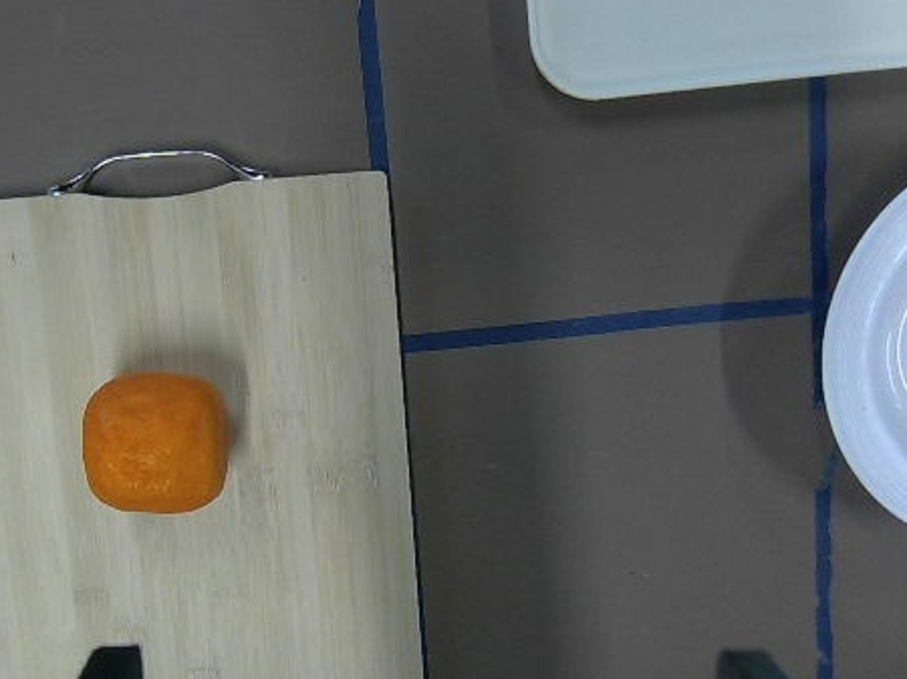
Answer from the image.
is the orange thinner than 2.7 centimetres across
=> No
depth of the round plate
Round it.
=> 51 centimetres
